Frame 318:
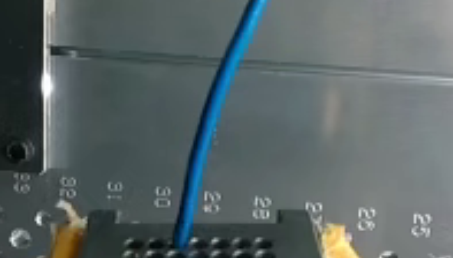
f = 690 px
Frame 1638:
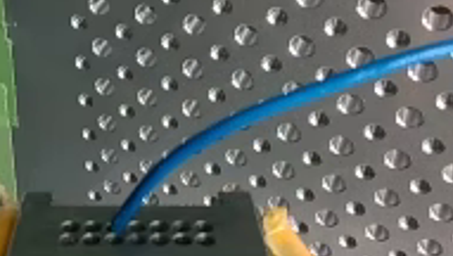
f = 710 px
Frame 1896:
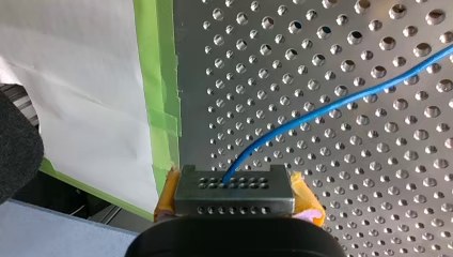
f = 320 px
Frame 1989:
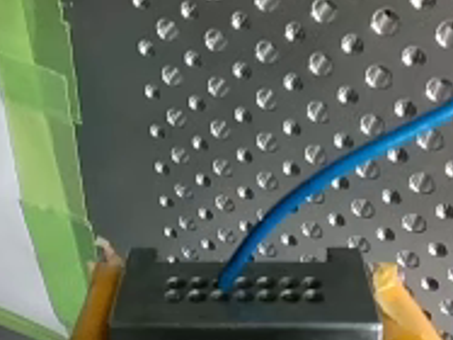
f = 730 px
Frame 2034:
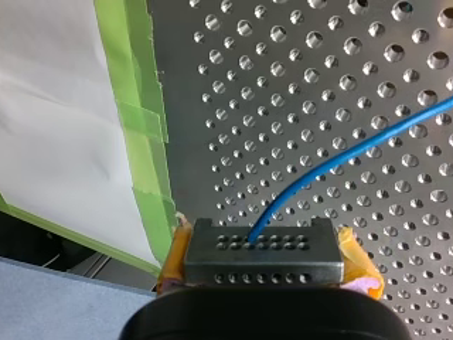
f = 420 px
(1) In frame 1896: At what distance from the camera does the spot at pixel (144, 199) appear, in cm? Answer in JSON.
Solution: {"estimate_cm": 48.2}
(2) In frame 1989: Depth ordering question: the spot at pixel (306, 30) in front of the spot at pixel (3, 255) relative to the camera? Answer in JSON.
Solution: {"estimate": true}
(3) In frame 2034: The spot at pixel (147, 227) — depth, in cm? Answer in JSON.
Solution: {"estimate_cm": 42.4}
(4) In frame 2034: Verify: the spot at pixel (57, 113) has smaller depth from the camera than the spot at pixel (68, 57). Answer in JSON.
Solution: {"estimate": false}
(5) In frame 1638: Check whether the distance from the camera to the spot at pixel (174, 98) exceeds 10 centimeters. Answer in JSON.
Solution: {"estimate": true}
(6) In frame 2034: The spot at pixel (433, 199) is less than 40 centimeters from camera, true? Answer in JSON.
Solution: {"estimate": true}
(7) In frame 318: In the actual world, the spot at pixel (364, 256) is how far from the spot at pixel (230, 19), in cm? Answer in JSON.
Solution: {"estimate_cm": 10.5}
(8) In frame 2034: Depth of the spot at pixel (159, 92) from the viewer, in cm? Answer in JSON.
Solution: {"estimate_cm": 29.9}
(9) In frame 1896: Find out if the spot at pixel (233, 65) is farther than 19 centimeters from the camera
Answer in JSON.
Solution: {"estimate": true}
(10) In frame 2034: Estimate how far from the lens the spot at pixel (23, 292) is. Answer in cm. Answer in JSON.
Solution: {"estimate_cm": 54.2}
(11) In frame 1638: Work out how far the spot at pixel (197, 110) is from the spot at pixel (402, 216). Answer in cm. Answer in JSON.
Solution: {"estimate_cm": 9.0}
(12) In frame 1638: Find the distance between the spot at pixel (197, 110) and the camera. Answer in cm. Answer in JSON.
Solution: {"estimate_cm": 29.6}
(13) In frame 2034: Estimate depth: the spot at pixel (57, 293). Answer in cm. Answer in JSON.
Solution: {"estimate_cm": 52.3}
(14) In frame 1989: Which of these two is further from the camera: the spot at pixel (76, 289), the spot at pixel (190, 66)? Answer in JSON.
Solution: {"estimate": "spot at pixel (76, 289)"}
